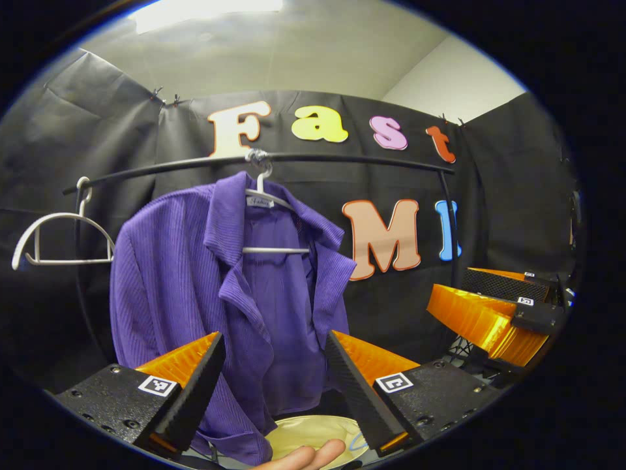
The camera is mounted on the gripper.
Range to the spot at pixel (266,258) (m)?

0.328m.

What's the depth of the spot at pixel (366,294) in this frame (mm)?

673mm.

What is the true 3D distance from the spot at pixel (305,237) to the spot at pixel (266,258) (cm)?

8.7cm.

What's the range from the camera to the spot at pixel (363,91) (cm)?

158.1cm.

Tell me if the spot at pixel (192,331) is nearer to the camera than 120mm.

No.

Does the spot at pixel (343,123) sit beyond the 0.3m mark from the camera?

Yes.

